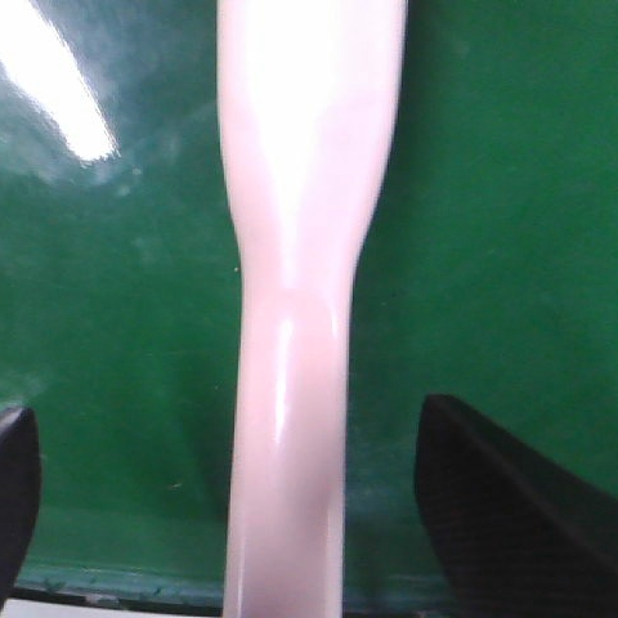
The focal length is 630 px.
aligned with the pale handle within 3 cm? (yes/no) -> No.
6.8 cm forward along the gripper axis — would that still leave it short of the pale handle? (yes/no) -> No.
